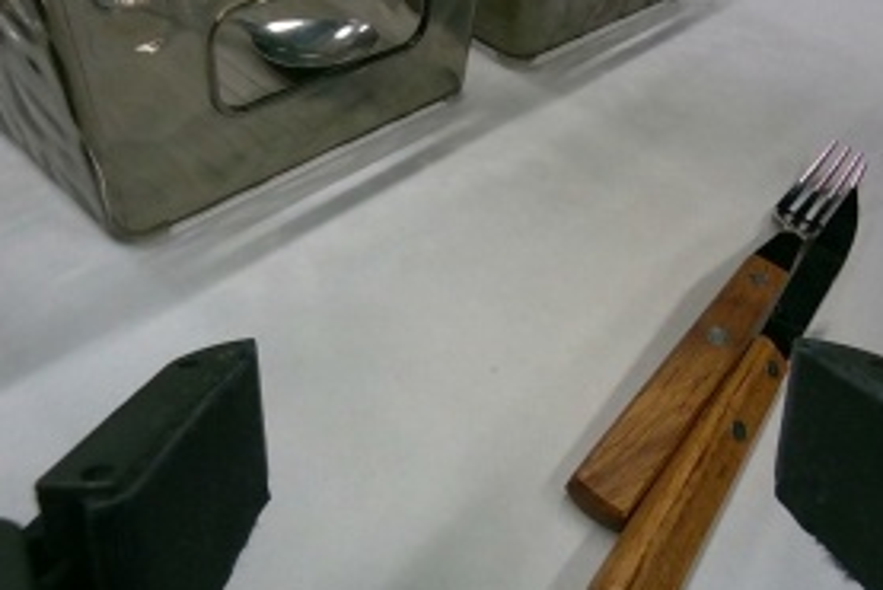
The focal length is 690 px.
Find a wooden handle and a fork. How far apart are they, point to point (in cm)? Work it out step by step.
Wooden handle: pixel (645, 572), depth ≈ 14.2 cm
Fork: pixel (610, 479), depth ≈ 16.1 cm
Gap across the image ≈ 1.5 cm
Depth gap = 16.1 - 14.2 = 1.9 cm
Distance = √(gap across the image² + depth gap²) = √(1.5² + 1.9²) = 2.4 cm
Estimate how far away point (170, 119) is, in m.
0.182
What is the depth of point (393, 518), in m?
0.159
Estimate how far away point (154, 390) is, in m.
0.082
